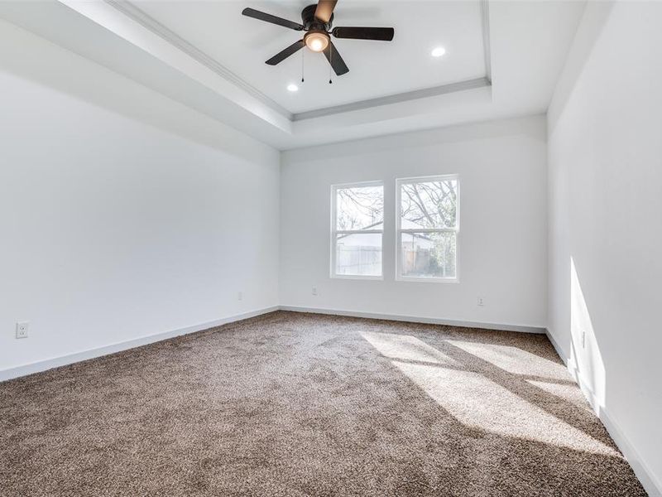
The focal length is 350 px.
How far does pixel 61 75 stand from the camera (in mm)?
2867

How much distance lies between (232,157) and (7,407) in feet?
11.3

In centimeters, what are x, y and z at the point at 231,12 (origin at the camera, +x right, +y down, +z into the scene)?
(-79, -188, 276)

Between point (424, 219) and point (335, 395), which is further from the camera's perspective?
point (424, 219)

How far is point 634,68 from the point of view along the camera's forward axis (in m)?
1.57

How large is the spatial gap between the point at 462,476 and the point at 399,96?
3.95 metres

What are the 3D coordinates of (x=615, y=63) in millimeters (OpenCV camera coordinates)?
(1493, -972, 1808)

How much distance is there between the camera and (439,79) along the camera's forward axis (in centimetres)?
383

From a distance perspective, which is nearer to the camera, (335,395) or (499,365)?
(335,395)

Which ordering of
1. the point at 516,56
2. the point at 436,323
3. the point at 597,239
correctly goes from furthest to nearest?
the point at 436,323
the point at 516,56
the point at 597,239

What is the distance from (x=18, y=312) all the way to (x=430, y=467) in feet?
9.93

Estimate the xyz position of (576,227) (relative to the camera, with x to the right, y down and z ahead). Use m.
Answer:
(1.88, -0.16, 2.64)

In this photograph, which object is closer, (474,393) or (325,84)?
(474,393)

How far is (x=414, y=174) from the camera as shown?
477 centimetres

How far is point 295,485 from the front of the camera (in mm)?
1426

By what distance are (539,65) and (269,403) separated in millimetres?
3551

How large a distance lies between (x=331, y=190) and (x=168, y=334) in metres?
2.98

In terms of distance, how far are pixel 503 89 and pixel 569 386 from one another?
9.23ft

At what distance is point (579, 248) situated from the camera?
8.35 feet

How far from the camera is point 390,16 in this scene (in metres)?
2.80

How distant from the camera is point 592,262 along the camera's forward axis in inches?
87.8

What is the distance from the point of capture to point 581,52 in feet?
8.08

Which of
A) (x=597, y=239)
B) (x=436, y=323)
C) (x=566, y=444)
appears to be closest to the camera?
(x=566, y=444)
